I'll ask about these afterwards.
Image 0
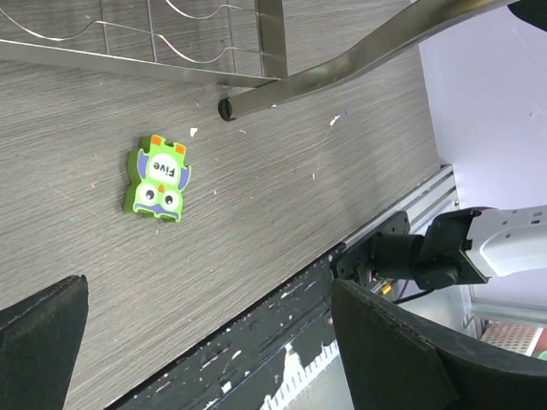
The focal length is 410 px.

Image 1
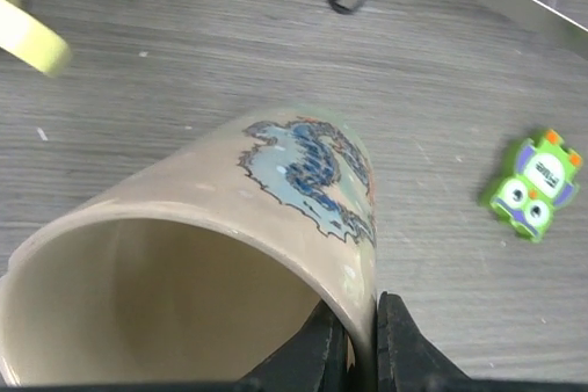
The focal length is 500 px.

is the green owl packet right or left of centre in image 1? Right
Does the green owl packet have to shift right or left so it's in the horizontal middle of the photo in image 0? Right
